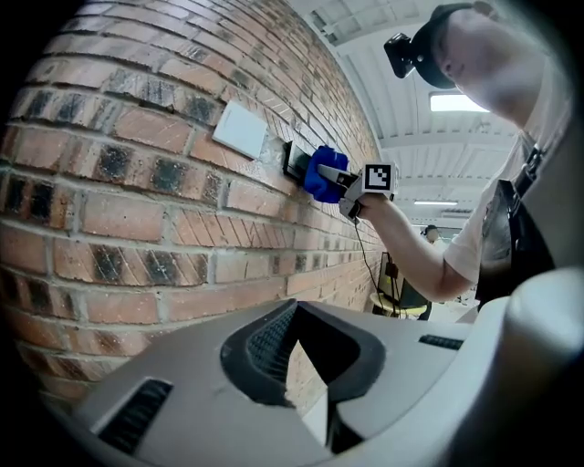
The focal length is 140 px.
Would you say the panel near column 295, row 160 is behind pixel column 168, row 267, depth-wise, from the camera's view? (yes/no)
Yes.
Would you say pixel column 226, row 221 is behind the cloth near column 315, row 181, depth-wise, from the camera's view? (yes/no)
No.
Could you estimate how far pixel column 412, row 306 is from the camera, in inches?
~37.4in.
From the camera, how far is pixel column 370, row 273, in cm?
~122.7cm.
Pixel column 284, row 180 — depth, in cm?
~29.8cm.
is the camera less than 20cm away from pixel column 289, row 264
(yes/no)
No.
